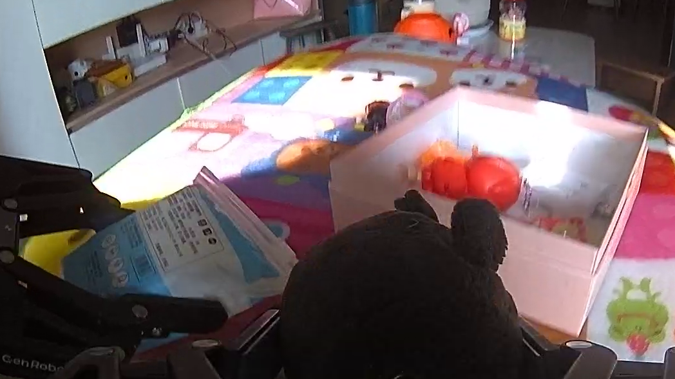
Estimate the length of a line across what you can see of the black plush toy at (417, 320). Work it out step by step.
Actual size ~ 5.7 cm
Opposite edges: (281, 326), (517, 317)
Apparent size = sqrt((517 - 281)**2 + (326 - 317)**2) = 236 px
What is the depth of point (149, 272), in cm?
19.4
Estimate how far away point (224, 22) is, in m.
2.34
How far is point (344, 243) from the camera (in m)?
0.12
